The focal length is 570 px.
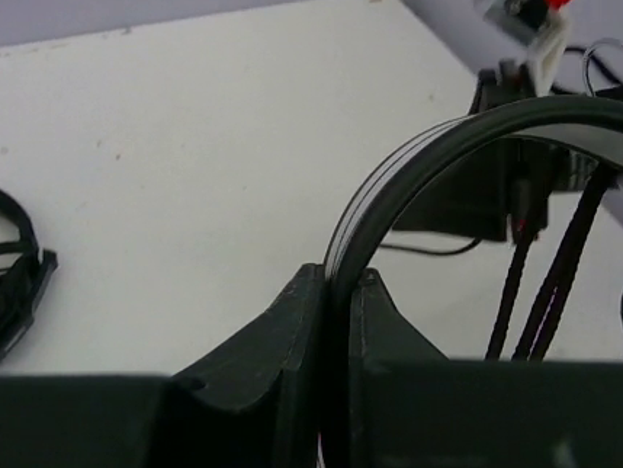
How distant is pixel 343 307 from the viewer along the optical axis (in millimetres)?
120

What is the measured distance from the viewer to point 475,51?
2.899ft

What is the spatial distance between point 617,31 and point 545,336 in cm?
67.8

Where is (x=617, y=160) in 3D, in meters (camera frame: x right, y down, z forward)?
(0.084, -0.020, 0.149)

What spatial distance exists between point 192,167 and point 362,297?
1.764 feet

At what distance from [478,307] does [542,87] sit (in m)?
0.34

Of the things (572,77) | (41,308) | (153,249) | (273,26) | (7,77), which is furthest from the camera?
(273,26)

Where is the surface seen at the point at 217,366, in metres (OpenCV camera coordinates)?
(-0.014, 0.020, 0.086)

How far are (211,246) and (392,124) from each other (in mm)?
305

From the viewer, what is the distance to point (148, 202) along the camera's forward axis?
594mm

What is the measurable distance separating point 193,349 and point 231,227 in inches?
5.43

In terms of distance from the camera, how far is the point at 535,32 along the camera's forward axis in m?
0.28

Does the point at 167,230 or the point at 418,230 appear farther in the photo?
the point at 167,230

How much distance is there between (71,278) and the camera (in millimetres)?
530

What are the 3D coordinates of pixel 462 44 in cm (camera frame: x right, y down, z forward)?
(24.8, -31.2, 90.5)

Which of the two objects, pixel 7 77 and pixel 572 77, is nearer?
pixel 7 77

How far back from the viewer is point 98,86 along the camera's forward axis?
2.209 ft

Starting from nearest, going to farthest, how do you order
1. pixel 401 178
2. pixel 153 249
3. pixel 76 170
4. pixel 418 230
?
pixel 401 178
pixel 418 230
pixel 153 249
pixel 76 170

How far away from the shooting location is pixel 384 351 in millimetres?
89

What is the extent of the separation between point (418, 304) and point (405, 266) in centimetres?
4.6

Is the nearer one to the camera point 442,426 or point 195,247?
point 442,426

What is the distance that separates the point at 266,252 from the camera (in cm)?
58.6

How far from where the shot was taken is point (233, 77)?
2.394 feet
